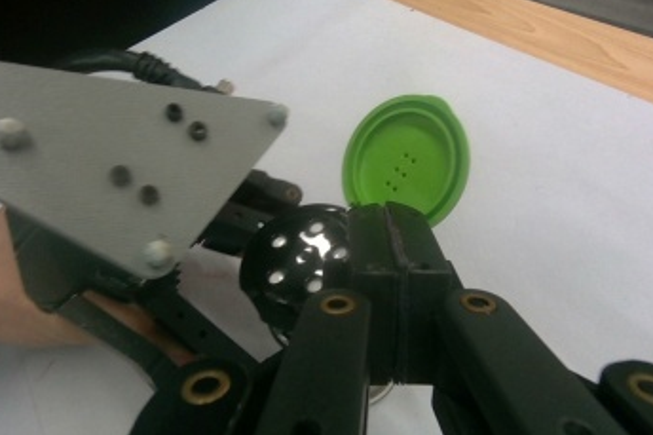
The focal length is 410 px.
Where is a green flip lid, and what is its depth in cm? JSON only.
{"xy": [409, 158], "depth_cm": 10.8}
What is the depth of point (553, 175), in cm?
24.5
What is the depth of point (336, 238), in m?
0.094
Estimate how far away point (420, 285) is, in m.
0.076
